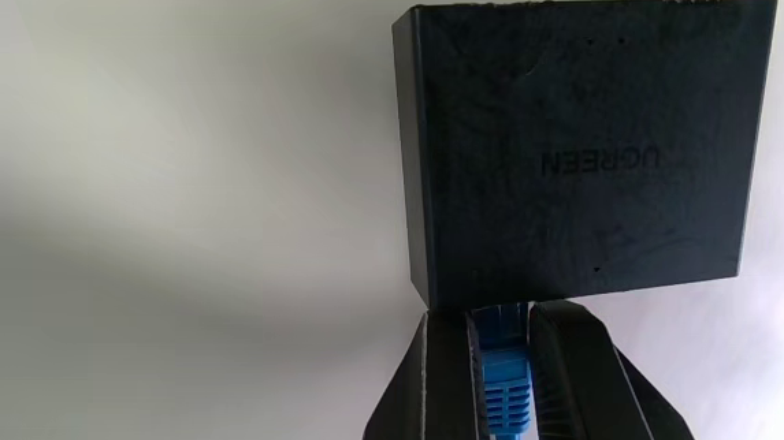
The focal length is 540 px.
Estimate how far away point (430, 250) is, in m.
0.077
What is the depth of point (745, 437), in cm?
13.5
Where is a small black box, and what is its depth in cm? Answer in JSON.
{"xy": [579, 135], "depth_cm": 7.5}
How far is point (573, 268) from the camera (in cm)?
8.3
